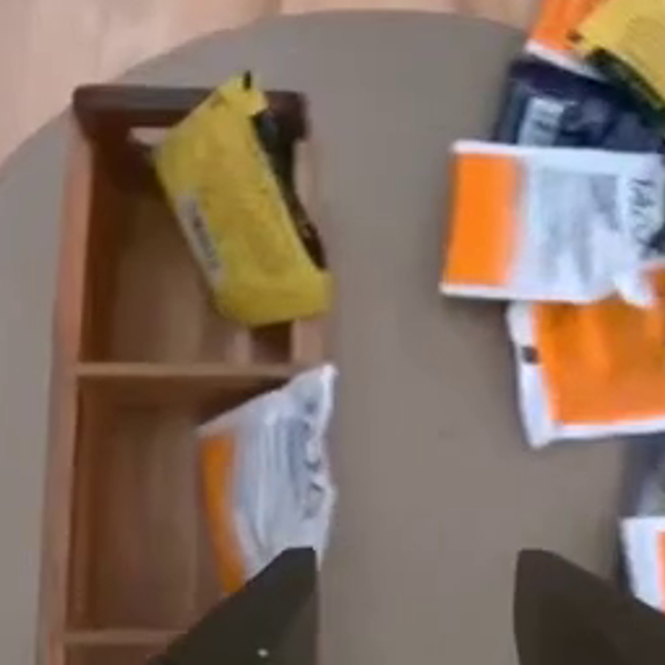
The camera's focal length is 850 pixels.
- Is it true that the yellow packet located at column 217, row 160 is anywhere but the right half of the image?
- Yes
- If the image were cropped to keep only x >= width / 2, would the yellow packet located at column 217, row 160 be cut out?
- Yes
